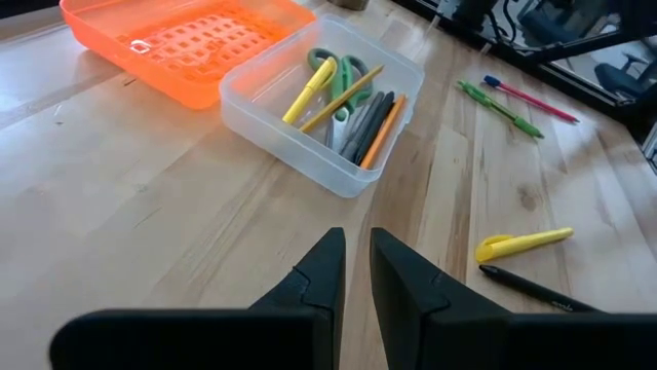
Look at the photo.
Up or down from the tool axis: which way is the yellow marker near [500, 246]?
Move down.
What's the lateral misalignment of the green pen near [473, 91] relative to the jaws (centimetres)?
19.2 cm right, approximately.
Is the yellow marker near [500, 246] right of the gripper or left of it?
Right, I think.
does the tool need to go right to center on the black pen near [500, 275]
Yes.
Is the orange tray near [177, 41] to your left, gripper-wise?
Yes.
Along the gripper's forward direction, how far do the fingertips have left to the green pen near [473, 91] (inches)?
15.5 in more.
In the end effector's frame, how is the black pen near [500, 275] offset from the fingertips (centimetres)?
The hand-frame displacement from the fingertips to the black pen near [500, 275] is 12.0 cm right, 9.5 cm down and 11.9 cm forward.
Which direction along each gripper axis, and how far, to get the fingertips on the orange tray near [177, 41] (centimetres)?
It's 15.3 cm left, 7.8 cm up and 23.6 cm forward in the gripper's frame.
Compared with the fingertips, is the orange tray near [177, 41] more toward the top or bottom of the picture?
The orange tray near [177, 41] is closer to the top edge than the fingertips.
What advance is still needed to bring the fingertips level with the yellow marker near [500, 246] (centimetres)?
The yellow marker near [500, 246]: 14.1 cm.
